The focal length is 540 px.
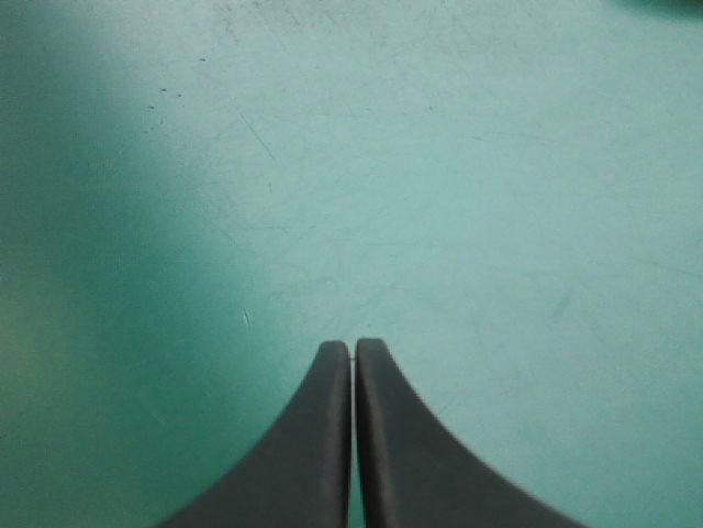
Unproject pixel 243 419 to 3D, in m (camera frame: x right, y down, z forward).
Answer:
(-0.042, 0.074, 0.221)

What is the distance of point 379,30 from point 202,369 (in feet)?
0.674

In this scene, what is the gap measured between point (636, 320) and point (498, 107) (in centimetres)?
12.2

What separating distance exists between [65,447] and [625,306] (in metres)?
0.238

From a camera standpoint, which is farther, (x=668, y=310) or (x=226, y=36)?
(x=226, y=36)

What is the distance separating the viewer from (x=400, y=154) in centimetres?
27.3

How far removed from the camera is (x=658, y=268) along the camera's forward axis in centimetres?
24.0

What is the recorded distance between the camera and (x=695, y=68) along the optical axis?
0.939 ft

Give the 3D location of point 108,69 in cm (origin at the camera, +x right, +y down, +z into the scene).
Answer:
(-13.3, -9.3, 30.6)

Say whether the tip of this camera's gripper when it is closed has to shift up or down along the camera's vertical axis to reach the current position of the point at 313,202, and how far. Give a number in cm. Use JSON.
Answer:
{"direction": "up", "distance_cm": 4.8}

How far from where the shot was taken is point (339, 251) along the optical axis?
9.90 inches

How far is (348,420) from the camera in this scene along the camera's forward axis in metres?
0.095

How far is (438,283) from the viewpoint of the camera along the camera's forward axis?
9.54 inches

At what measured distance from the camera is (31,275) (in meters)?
0.254

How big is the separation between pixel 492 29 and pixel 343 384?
0.266m

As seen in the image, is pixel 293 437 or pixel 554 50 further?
pixel 554 50

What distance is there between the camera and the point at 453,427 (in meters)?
0.216

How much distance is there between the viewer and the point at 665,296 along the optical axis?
0.235 m

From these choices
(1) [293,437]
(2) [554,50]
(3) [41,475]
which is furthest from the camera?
(2) [554,50]

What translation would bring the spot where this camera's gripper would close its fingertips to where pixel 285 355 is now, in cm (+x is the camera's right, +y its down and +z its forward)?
(-2.8, 1.9, 11.2)

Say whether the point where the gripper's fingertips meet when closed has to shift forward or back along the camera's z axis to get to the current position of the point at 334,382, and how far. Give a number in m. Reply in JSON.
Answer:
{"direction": "back", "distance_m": 0.025}

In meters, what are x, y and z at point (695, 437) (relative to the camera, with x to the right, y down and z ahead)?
(0.134, 0.077, 0.210)

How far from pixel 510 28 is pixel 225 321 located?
22.1cm

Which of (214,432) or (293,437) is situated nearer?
(293,437)

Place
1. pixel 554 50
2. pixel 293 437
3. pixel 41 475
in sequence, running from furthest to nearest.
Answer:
pixel 554 50 → pixel 41 475 → pixel 293 437

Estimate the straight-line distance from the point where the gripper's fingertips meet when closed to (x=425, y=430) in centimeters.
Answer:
4.1

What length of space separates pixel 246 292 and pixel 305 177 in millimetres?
65
